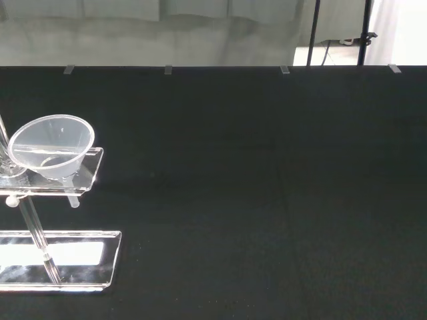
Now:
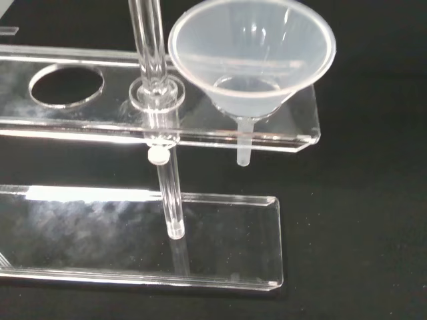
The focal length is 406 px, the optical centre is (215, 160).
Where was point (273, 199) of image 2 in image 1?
[119, 232]
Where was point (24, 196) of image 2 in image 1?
out of view
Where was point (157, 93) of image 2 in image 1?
[11, 166]
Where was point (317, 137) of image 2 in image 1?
[89, 188]
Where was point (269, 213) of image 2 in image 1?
[113, 242]
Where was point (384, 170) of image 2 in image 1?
[200, 211]
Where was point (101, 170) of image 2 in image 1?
[4, 218]
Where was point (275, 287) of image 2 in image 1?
[105, 286]
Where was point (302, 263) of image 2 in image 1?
[129, 271]
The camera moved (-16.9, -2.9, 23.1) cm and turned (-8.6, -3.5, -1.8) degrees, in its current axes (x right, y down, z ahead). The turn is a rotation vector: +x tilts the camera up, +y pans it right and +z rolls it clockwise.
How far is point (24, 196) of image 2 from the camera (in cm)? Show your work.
Match in image 1: out of view, so can't triangulate
Estimated depth ~ 42.6 cm
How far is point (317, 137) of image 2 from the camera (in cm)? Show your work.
Match in image 1: (89, 188)
Lens distortion: small
With the camera's turn undone = (89, 188) rotated by (8.6, 3.5, 1.8) degrees = (116, 123)
Parallax in x = 116 - 317 = -201 px
Pixels from centre = 116 - 215 = -99 px
Depth = (focal length * move right - pixels from centre * move ahead) / parallax = (406 * (-16.9) - (-99) * 23.1) / (-201) = (-6861.4 - (-2286.9)) / (-201) = -4574.5 / (-201) = 22.8 cm
